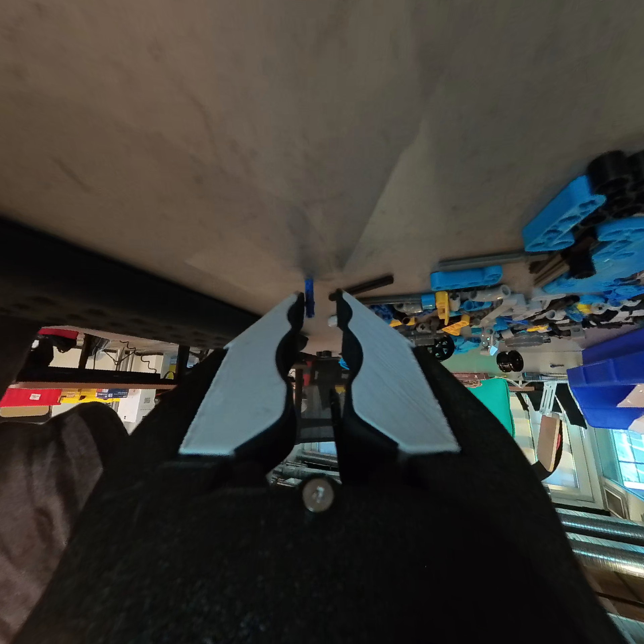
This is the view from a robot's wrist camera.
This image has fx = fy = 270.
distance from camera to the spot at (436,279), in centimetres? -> roughly 14.2 centimetres
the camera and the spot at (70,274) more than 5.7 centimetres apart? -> yes
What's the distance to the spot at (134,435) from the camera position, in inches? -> roughly 2.6 inches
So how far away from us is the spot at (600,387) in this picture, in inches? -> roughly 14.2 inches
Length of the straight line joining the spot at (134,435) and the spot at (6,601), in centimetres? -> roughly 29.4 centimetres
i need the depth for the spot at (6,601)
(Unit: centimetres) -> roughly 20.1 centimetres
